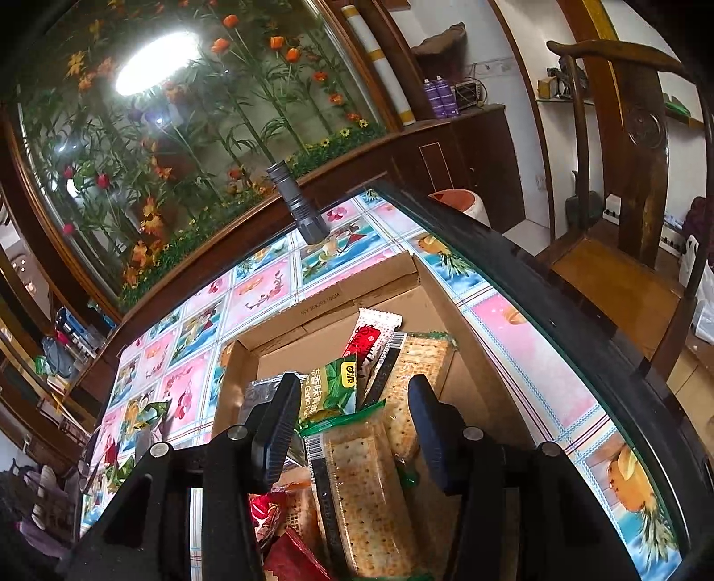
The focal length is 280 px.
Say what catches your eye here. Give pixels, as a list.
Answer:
- carved wooden chair (625, 178)
- bright light (151, 62)

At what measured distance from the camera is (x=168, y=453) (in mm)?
61

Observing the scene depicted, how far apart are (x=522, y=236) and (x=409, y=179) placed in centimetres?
72.7

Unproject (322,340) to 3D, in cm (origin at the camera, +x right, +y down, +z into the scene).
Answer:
(-2.9, 3.2, 26.7)

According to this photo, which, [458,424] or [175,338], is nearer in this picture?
[458,424]

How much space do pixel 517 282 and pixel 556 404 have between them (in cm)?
11.7

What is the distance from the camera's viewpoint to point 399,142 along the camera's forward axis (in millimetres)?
1125

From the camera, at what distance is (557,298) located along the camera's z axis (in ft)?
0.582

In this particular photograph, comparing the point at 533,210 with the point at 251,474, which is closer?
the point at 251,474

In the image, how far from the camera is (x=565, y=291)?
179 mm

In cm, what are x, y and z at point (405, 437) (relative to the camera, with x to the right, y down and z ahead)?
(3.0, 7.3, 14.2)

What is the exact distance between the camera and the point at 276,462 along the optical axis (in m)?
0.074

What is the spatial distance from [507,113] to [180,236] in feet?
5.920

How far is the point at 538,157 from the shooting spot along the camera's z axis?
39.54 inches

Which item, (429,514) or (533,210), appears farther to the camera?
(533,210)

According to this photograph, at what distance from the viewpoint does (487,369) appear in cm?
14.1

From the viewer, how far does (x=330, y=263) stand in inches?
14.95

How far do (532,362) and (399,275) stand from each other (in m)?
0.142
